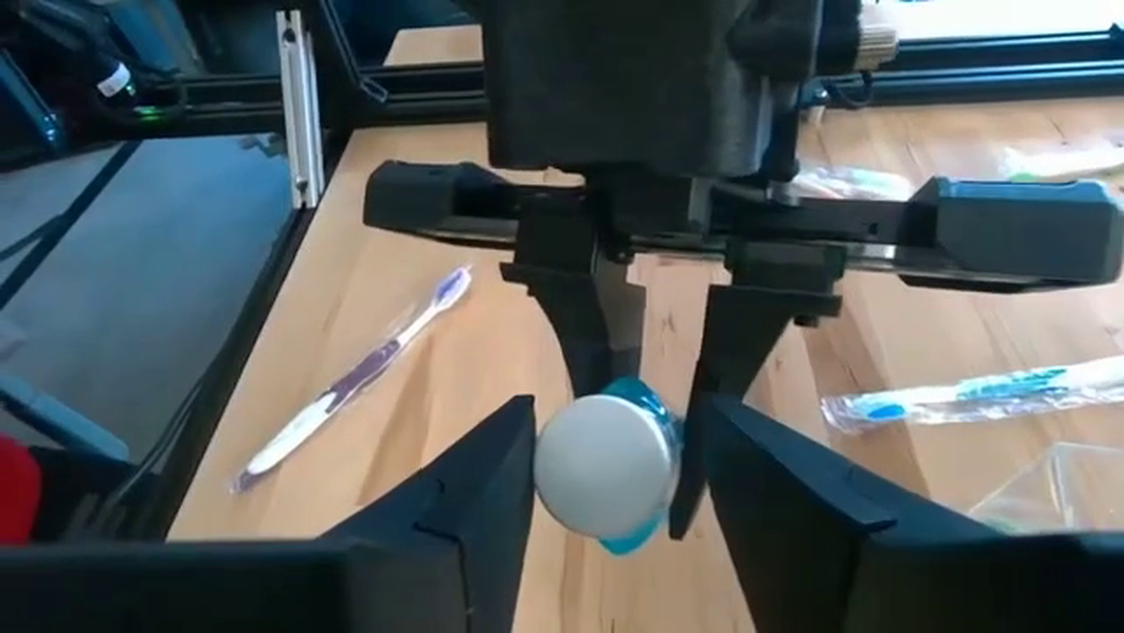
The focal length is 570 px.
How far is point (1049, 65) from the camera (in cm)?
46.8
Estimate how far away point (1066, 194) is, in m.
0.106
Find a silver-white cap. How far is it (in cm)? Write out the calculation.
Position in the image: (605, 463)
Edges: (567, 407), (638, 528)
Apparent size = √((638 − 567)² + (528 − 407)²) = 140 px
Actual size ≈ 2.1 cm
Distance from the camera = focal length × actual size ÷ apparent size = 570 × 2.1 ÷ 140 = 8.6 cm
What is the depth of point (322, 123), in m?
0.489
